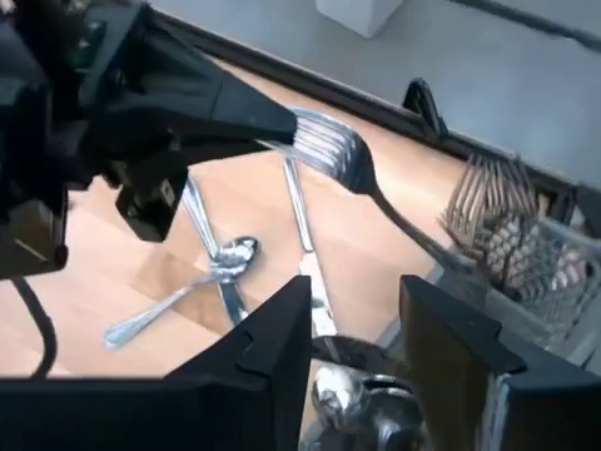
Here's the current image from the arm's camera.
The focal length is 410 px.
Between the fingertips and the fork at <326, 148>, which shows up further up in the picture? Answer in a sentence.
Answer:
In the picture, the fork at <326, 148> appears further up.
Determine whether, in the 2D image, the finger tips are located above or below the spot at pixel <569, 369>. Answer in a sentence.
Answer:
The finger tips appear above the spot at pixel <569, 369> in the 2D image.
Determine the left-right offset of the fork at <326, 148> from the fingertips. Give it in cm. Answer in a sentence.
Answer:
Taken left-right from the claw, the fork at <326, 148> is located 0.9 cm left.
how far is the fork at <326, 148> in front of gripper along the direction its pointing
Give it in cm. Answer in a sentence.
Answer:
The fingertips would draw even with the fork at <326, 148> after a forward move of 8.2 cm.
